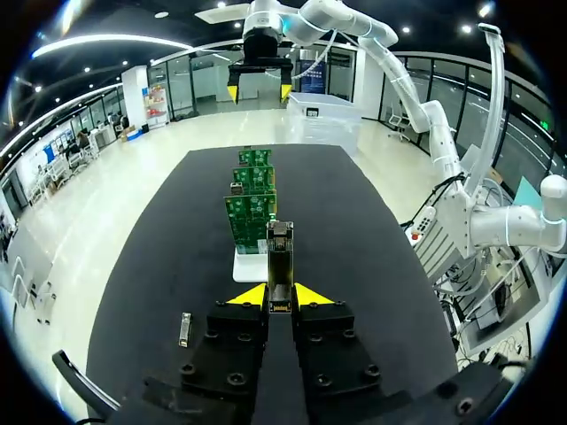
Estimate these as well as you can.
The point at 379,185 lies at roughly 2.05 meters from the camera.
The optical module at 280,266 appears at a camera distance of 0.12 meters.
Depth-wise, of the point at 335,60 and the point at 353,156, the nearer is the point at 353,156.
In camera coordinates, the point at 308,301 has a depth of 0.09 meters.
